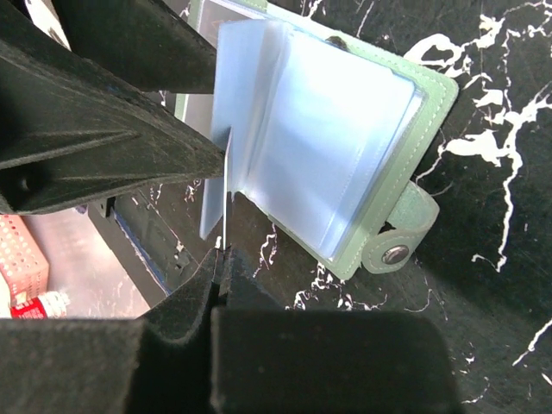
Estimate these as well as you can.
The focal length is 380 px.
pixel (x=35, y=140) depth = 12 cm
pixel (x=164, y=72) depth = 17 cm
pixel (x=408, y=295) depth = 18 cm
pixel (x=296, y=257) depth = 22 cm
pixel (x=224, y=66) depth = 15 cm
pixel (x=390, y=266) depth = 14 cm
